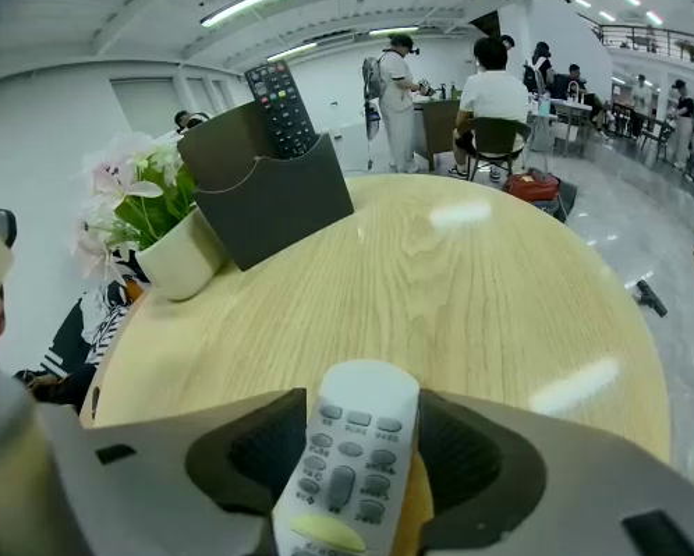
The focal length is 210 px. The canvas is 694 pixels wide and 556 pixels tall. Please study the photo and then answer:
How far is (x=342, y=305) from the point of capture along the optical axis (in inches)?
6.57

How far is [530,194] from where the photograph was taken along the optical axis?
2.580 feet

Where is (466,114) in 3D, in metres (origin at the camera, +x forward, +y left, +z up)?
(1.100, -0.783, 1.115)

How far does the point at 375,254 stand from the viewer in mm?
202

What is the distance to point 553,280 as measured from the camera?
5.04 inches

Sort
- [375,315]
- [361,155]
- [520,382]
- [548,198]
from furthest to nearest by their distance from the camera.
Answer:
[361,155] → [548,198] → [375,315] → [520,382]

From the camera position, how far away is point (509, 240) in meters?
0.17

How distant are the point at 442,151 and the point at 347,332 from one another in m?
2.58

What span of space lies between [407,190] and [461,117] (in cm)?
148.6

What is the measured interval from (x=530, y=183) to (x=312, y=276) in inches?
47.30

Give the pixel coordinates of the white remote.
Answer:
(346,487)

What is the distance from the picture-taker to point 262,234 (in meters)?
0.23

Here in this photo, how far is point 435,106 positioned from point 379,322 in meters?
2.53

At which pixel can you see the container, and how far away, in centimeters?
(276, 199), 22.2 centimeters

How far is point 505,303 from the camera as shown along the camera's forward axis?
0.426ft

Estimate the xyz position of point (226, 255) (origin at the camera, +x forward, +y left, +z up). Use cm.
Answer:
(26.6, 16.3, 3.1)

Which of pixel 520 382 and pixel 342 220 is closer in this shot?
pixel 520 382

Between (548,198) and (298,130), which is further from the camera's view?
(548,198)

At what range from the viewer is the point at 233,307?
199 millimetres
